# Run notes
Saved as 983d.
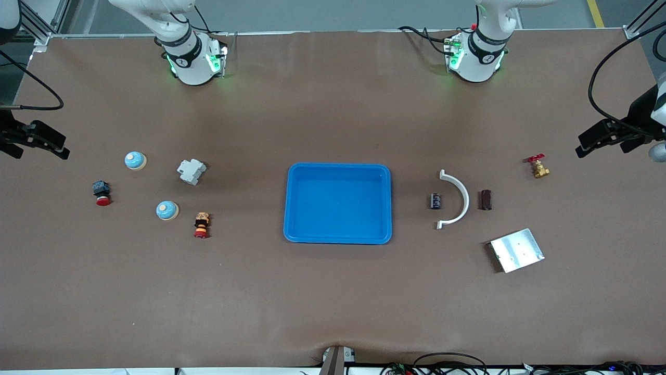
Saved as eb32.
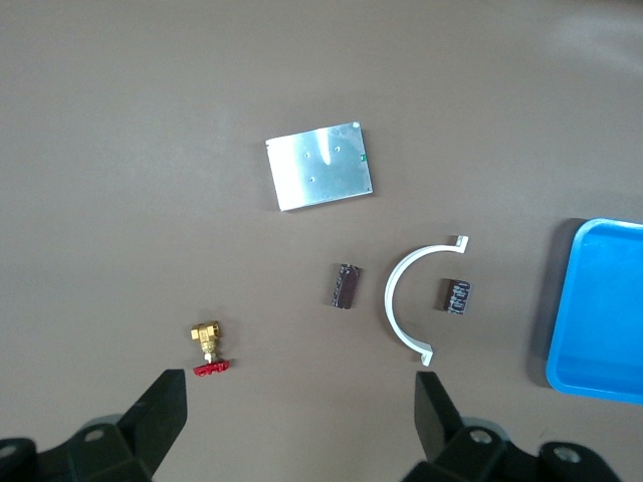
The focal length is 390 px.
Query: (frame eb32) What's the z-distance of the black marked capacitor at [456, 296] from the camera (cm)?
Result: 56.2
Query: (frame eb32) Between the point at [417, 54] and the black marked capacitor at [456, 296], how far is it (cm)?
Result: 35.4
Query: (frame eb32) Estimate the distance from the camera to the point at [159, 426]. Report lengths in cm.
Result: 12.8
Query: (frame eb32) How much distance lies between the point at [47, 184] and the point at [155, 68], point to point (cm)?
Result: 23.4
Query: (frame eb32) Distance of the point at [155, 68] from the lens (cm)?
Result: 55.8
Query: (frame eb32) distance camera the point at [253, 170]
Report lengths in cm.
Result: 57.2
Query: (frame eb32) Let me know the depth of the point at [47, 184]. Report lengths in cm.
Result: 57.2
